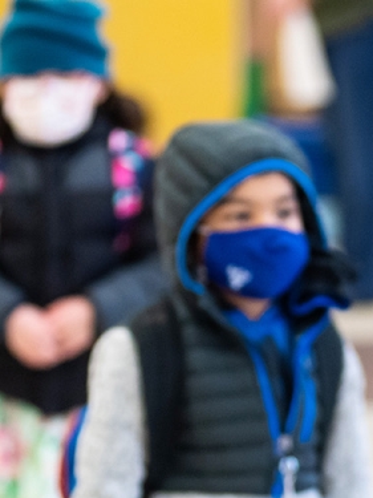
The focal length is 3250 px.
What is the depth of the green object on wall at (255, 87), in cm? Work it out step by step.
Opposite edges: (255, 57), (255, 117)
Physical size ≈ 32.1 cm
Size in the image = 117 − 57 = 60 px
Depth = focal length × physical size ÷ size in the image = 3250 × 32.1 ÷ 60 = 1738.8 cm
